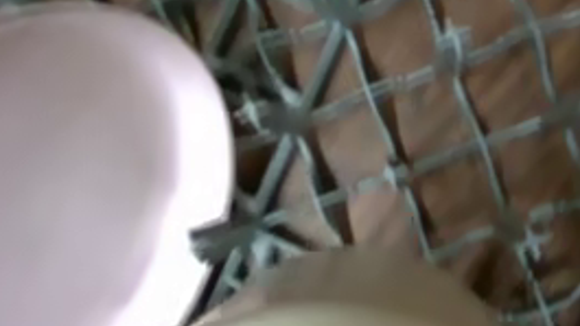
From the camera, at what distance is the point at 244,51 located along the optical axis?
327mm

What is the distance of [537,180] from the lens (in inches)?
11.95

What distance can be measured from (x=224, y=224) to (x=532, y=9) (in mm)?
163

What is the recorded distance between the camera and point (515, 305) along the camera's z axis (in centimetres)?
30.0

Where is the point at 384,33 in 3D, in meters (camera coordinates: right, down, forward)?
(0.043, -0.058, 0.319)

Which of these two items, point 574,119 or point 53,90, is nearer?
point 53,90

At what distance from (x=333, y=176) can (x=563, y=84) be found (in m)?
0.109

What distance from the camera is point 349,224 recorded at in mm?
317

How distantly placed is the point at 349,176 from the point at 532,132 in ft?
0.273

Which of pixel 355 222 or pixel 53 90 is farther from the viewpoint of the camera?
pixel 355 222

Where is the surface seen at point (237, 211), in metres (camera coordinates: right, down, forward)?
(-0.022, 0.021, 0.318)

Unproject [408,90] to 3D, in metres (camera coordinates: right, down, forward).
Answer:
(0.054, -0.032, 0.316)

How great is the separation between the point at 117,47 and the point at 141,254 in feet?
0.324

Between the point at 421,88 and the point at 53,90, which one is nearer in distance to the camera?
the point at 53,90

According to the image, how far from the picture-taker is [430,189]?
0.313 m

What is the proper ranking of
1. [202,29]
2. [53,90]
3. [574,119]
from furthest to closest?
[202,29], [574,119], [53,90]

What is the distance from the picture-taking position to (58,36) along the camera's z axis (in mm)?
202

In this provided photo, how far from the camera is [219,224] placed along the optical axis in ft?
0.981

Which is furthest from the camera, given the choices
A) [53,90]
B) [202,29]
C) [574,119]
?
[202,29]

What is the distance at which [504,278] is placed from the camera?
302 mm

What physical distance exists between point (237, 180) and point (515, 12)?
144mm

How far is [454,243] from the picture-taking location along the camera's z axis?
30.5cm

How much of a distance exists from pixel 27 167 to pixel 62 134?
1.5cm
